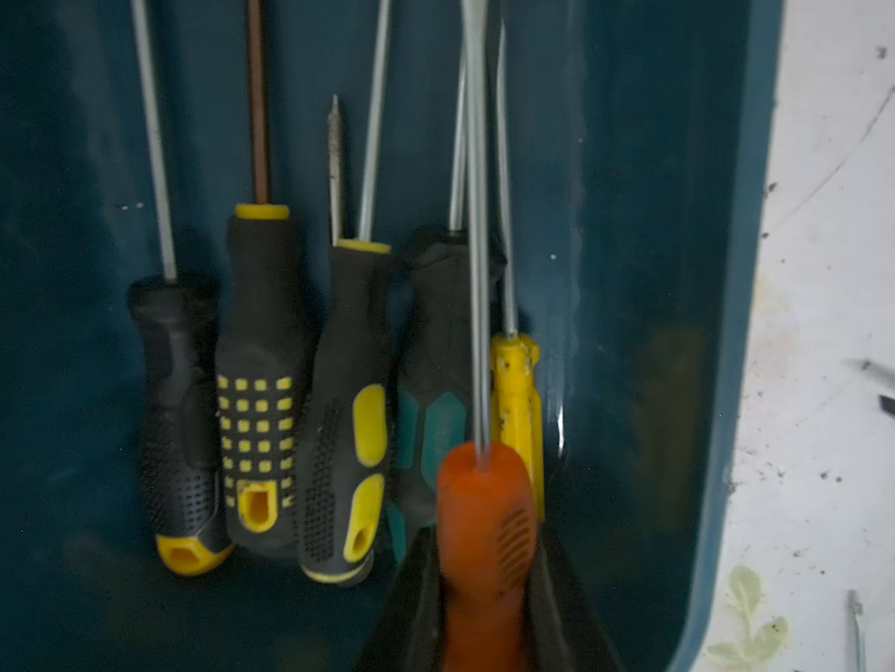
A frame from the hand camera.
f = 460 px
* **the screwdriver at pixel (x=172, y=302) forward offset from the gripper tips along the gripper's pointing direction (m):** 0.05
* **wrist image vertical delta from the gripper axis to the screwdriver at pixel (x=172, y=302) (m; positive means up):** 0.03
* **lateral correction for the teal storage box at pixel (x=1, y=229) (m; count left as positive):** 0.11
